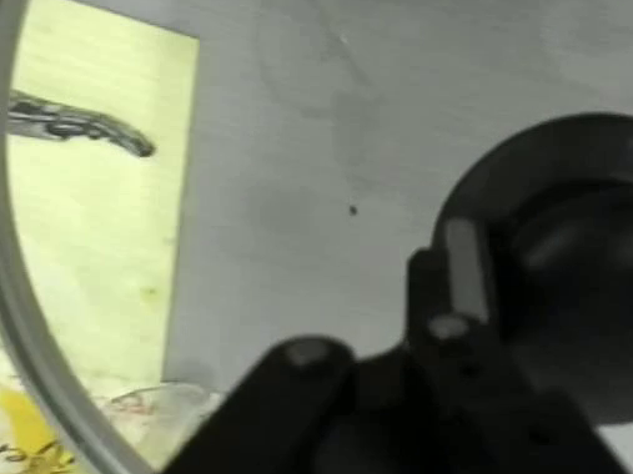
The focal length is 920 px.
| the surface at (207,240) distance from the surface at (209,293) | 3.4 cm. |
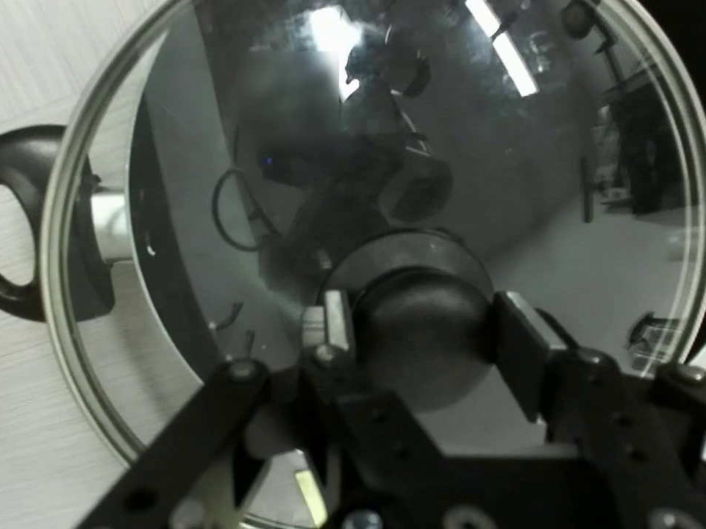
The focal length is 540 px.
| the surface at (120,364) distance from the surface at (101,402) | 15.6 cm. |
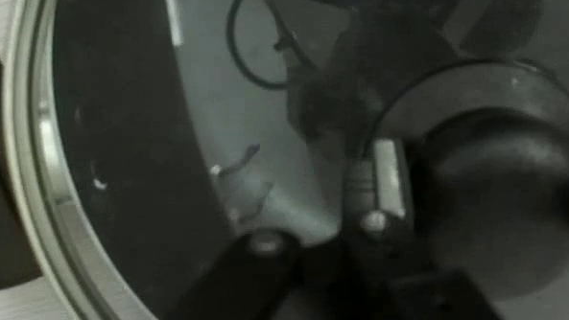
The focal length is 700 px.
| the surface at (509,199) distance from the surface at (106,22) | 12.2 cm. |
